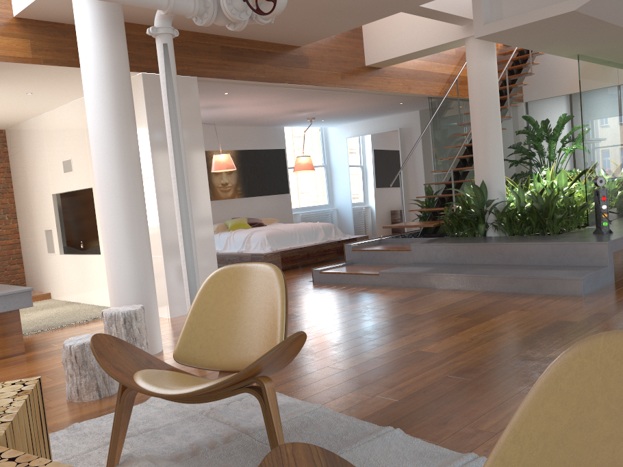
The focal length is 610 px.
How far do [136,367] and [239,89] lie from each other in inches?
207

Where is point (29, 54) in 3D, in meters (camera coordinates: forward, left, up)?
(4.82, 2.23, 1.42)

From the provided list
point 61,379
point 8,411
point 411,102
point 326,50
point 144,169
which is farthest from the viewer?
point 411,102

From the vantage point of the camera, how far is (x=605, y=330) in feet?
12.6

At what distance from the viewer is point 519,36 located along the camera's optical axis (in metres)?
5.54

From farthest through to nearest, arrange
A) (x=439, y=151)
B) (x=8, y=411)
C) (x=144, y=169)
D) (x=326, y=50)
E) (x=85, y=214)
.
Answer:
1. (x=439, y=151)
2. (x=326, y=50)
3. (x=85, y=214)
4. (x=144, y=169)
5. (x=8, y=411)

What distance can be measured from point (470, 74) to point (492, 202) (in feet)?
4.75

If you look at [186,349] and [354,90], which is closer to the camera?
[186,349]

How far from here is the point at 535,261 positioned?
228 inches

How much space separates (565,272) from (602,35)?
7.85ft

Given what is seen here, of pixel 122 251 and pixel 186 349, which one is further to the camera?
pixel 122 251

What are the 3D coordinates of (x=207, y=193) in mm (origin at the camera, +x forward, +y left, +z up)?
(5995, 1024, 392)

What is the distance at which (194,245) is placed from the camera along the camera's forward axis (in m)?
3.91

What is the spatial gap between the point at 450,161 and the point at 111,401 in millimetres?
7064

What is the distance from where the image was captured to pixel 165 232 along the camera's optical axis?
18.5 feet

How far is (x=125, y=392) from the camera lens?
245 cm

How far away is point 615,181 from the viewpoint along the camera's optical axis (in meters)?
7.38

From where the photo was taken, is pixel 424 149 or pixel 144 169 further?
pixel 424 149

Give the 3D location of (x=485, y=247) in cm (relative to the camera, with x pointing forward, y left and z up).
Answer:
(615, -175, -14)

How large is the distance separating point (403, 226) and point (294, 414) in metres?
4.95

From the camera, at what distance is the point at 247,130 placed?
1097cm

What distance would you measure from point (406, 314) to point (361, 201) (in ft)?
24.1

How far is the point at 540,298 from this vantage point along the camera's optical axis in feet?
16.4
